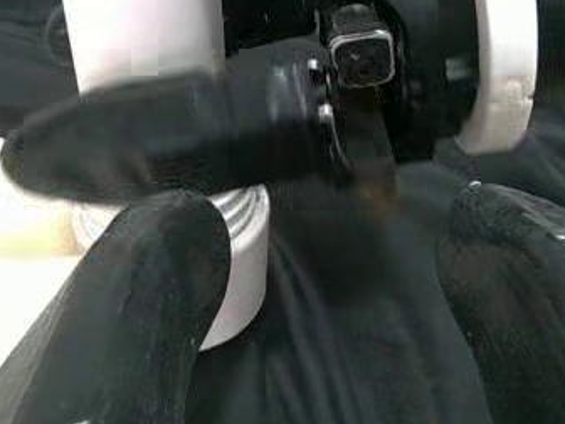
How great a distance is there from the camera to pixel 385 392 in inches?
6.77

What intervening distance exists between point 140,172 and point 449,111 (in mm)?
62

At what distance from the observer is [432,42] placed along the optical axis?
0.417ft

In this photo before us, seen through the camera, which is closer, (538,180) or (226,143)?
(226,143)

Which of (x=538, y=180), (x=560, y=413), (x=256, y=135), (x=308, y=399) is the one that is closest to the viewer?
(x=560, y=413)

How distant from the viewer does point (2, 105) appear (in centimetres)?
28.1

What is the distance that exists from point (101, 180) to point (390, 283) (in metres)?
0.104

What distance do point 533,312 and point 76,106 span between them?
0.087 meters

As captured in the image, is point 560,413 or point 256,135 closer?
point 560,413

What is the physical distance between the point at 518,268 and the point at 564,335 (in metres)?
0.011

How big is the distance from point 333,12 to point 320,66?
10 mm

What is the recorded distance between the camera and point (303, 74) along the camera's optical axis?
12.6cm

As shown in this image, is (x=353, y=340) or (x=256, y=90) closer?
(x=256, y=90)

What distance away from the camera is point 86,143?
0.123 meters

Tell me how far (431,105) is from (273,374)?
8.0 centimetres

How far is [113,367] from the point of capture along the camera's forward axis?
0.200 ft

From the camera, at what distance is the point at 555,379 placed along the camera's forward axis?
66 millimetres

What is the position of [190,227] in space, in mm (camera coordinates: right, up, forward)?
(-12, -2, 93)

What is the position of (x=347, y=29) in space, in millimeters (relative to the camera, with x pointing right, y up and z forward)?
(12, 33, 122)

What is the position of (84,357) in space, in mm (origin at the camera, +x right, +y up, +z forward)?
(-18, -13, 61)

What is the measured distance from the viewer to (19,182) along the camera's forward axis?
5.19 inches

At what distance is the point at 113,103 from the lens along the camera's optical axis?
0.122m

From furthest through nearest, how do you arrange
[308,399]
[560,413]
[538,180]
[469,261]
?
1. [538,180]
2. [308,399]
3. [469,261]
4. [560,413]
